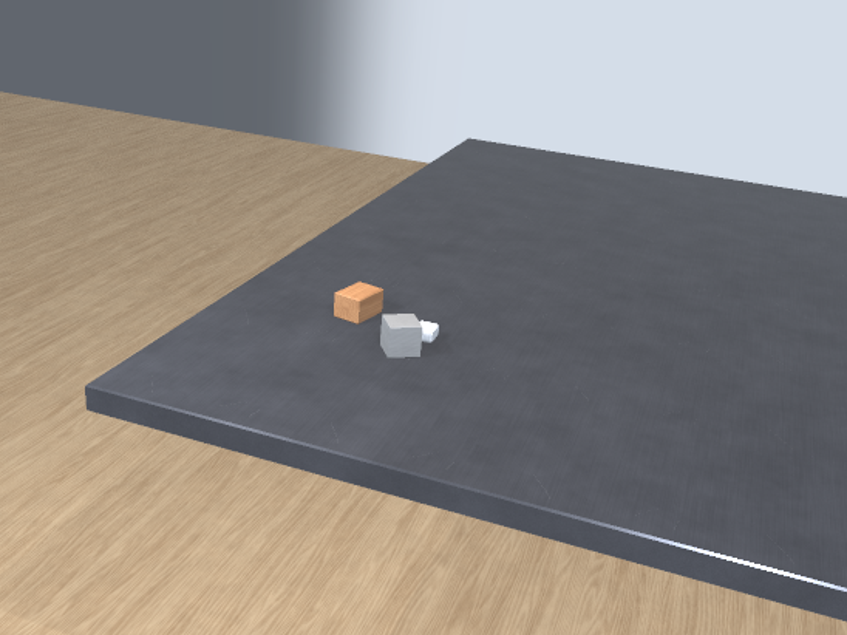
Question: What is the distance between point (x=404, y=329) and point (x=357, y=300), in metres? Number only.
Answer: 0.098

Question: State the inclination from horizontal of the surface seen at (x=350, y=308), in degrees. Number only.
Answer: 90

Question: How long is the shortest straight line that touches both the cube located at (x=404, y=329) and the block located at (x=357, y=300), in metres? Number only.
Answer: 0.056

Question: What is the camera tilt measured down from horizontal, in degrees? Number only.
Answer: 23

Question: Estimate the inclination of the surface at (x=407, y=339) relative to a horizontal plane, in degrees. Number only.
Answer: 90

